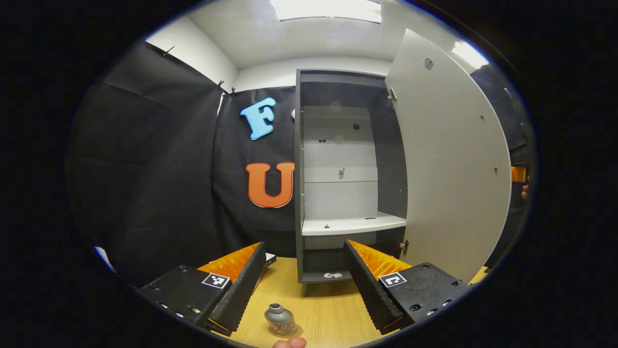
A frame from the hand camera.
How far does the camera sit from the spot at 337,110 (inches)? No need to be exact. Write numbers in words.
twenty-eight inches
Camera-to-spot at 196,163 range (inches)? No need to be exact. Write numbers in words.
twenty-nine inches
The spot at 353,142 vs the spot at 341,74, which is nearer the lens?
the spot at 341,74
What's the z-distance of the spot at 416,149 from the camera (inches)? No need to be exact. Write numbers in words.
fourteen inches
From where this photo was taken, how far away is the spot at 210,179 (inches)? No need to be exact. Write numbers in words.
thirty-two inches
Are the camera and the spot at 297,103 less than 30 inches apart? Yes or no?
yes
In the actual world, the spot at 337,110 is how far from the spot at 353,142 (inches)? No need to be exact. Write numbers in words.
eight inches
